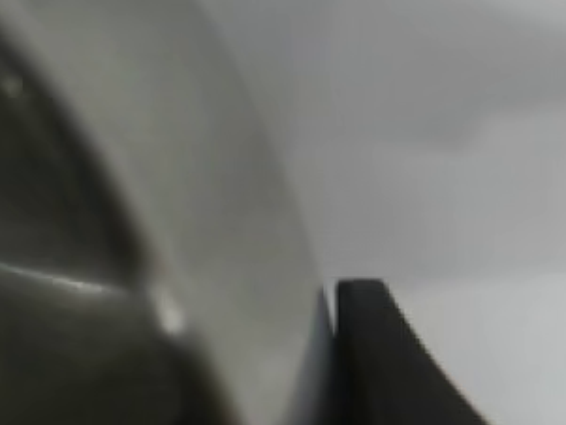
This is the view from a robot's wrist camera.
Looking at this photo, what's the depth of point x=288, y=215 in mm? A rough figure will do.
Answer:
~171 mm.
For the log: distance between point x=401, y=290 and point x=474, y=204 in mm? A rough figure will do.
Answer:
~20 mm.
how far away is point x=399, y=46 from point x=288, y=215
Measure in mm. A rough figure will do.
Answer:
~36 mm.
